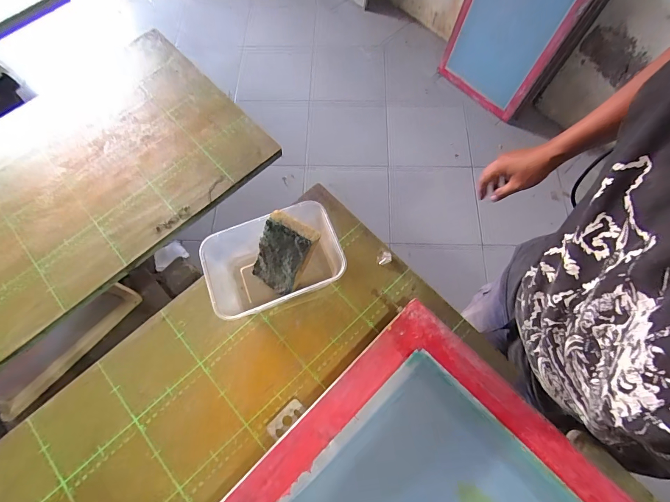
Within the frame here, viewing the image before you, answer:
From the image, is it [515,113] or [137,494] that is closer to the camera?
[137,494]

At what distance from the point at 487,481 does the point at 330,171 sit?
1429 mm

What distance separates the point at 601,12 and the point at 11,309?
1.842m

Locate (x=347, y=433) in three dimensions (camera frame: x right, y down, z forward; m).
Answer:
(0.014, 0.213, 0.394)

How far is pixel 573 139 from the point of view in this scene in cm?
51.4

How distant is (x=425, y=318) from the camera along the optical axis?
1.421ft

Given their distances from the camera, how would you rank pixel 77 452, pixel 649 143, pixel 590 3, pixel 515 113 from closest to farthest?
1. pixel 649 143
2. pixel 77 452
3. pixel 590 3
4. pixel 515 113

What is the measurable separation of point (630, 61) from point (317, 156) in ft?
4.688

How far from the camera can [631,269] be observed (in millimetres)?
246

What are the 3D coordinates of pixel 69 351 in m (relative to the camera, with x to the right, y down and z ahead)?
(-0.836, 0.317, 1.065)

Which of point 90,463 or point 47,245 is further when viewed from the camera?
point 47,245

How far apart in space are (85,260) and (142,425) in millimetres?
255

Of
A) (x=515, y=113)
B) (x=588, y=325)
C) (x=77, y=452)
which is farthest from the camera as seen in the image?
(x=515, y=113)

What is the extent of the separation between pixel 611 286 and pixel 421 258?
47.76 inches

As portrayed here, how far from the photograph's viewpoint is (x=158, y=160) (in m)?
0.565

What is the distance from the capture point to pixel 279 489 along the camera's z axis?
1.222ft

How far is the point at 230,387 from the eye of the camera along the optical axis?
0.445 meters

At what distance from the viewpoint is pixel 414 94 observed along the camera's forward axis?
1709mm

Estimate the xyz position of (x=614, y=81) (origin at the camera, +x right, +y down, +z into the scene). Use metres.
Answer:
(1.101, -0.670, 1.334)

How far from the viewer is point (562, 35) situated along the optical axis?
1253mm

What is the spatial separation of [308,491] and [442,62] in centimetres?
184.3

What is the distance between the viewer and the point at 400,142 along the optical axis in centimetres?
171.4

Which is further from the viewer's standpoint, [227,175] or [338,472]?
[227,175]
